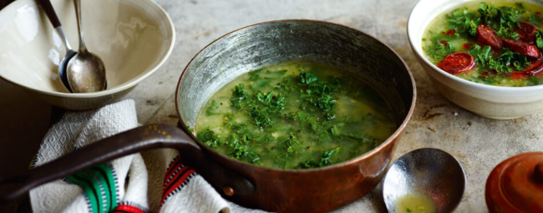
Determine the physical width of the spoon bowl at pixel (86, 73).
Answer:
43 millimetres
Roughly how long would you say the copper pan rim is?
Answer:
193 millimetres
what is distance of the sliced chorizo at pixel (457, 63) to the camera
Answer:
689 millimetres
